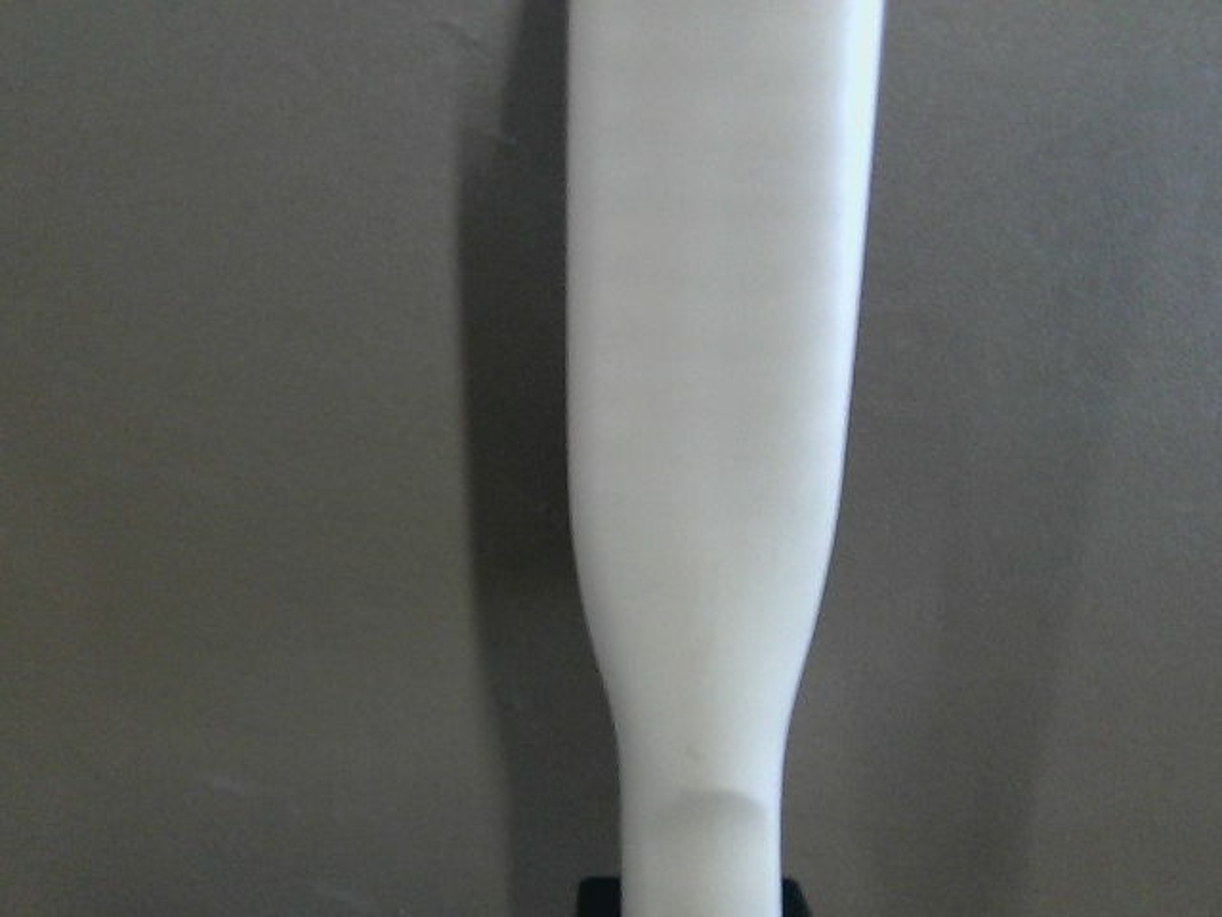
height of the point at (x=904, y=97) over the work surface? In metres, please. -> 0.000 meters
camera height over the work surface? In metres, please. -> 0.178 meters
